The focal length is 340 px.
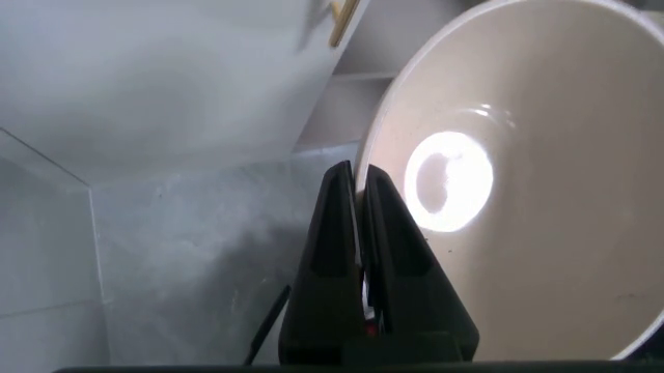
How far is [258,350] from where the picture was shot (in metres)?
0.579

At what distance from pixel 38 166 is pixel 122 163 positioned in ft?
0.355

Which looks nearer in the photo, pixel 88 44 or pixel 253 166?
pixel 88 44

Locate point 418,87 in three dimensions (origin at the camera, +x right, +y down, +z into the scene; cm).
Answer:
(3.6, -4.2, 13.8)

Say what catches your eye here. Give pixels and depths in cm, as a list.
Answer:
- deep bowl [519, 177]: 17.7 cm

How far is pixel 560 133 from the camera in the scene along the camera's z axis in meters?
0.165

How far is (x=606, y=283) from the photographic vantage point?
0.150 m

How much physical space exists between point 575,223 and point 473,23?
11.4 cm

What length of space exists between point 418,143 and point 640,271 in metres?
0.110

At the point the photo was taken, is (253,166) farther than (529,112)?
Yes

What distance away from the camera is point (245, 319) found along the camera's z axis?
2.538ft

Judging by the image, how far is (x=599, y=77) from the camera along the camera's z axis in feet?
0.473

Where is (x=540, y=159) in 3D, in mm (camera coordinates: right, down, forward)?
(108, -17, 173)

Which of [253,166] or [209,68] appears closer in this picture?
[209,68]

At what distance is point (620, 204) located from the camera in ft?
0.508

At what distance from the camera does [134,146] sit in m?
0.512

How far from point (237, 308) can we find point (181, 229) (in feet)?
0.724

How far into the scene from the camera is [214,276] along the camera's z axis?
2.522 ft
